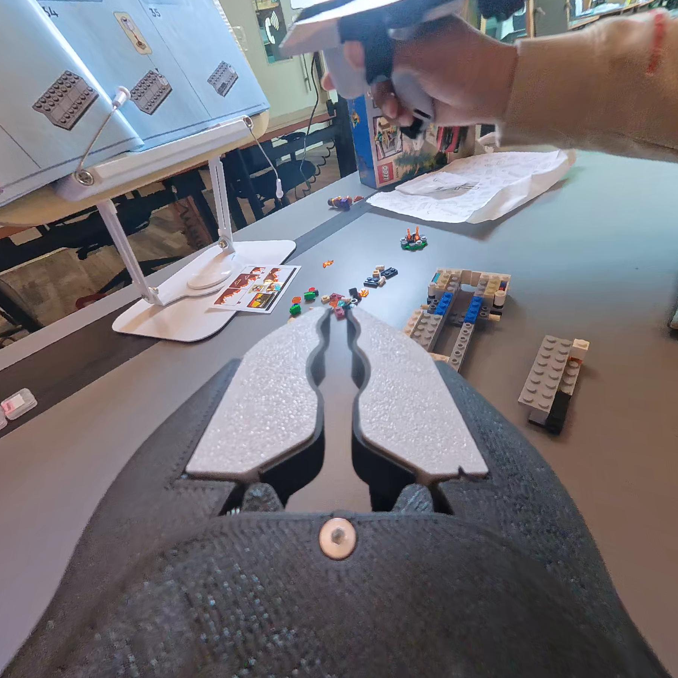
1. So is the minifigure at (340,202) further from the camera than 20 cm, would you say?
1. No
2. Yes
2.
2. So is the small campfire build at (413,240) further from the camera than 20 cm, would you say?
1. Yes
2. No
1.
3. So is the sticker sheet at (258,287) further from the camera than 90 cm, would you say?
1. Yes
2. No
2.
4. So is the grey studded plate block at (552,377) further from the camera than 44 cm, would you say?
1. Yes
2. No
2.
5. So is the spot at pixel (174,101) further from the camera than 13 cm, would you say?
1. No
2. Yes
2.
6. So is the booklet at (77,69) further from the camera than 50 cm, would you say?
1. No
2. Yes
1.
